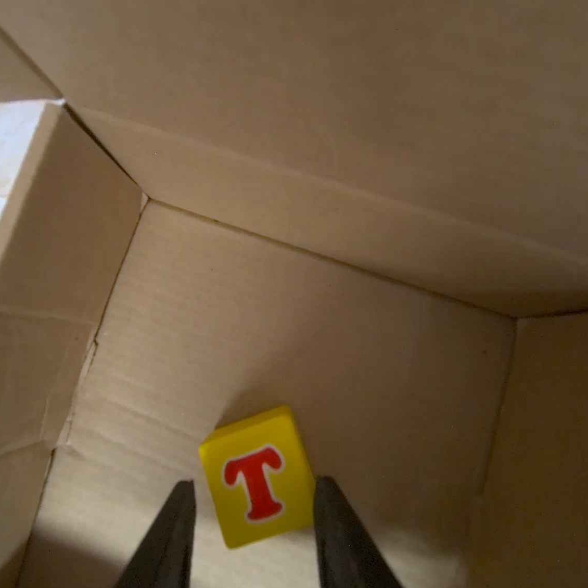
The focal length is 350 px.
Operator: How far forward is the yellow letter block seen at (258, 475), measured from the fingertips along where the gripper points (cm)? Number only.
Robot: 0.8
